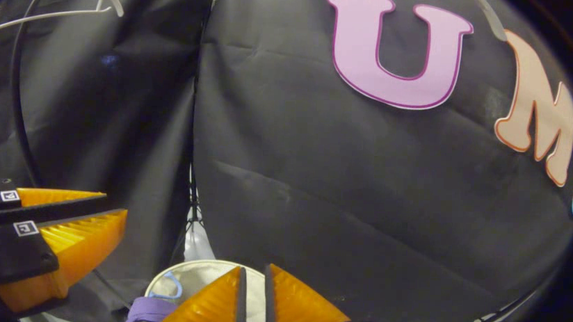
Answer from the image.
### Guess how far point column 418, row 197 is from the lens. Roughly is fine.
0.44 m.

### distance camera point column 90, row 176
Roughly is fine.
0.43 m.

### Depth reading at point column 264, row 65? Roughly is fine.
0.51 m.

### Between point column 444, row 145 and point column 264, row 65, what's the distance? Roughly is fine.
0.46 m.

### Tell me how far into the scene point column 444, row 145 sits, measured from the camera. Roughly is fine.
0.37 m.

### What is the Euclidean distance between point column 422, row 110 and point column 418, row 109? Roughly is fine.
0.01 m.

